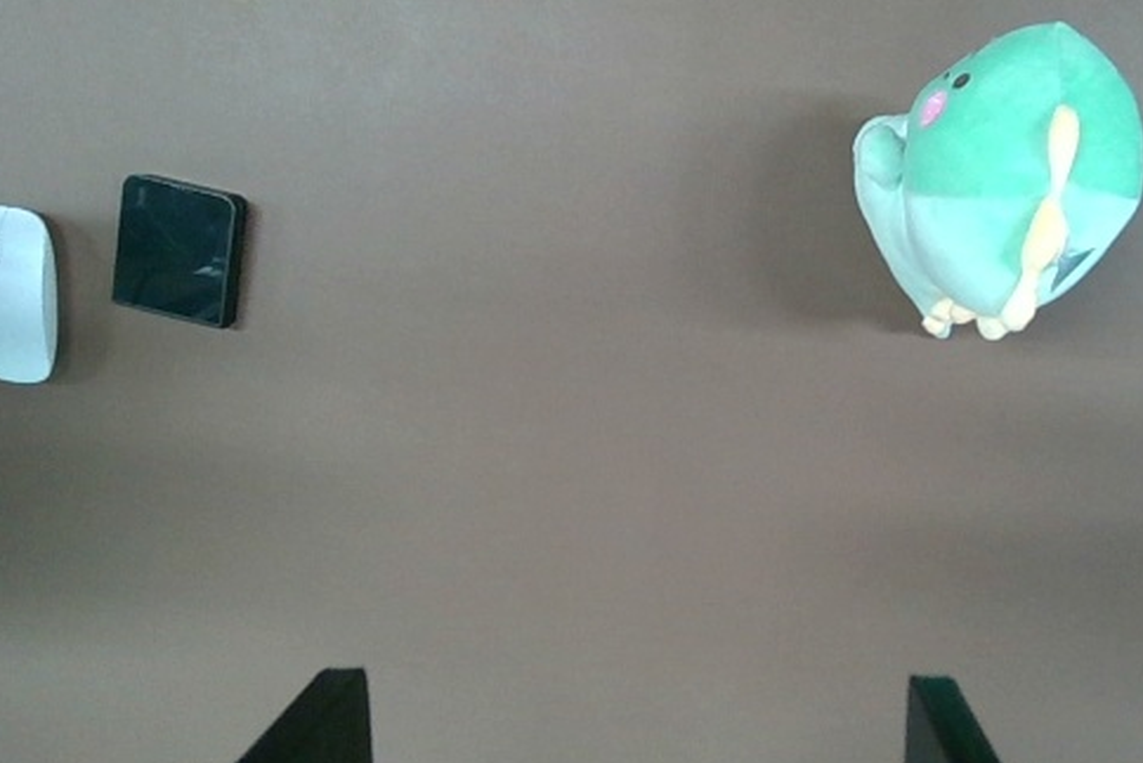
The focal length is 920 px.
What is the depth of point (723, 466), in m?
0.59
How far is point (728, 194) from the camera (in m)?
0.56
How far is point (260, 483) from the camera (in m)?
0.61
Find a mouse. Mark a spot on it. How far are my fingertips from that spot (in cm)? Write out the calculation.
Where the fingertips would meet: at (647, 698), depth: about 16.4 cm
Mouse: at (5, 294), depth: about 56.9 cm
Forward = object depth - fingertip depth = 56.9 - 16.4 = 40.5 cm
Right of the fingertips: about -43.1 cm
Down from the fingertips: about -10.4 cm
Straight-line distance = sqrt(forward^2 + right^2 + down^2) = sqrt(40.5^2 + (-43.1)^2 + (-10.4)^2) = 60.1 cm
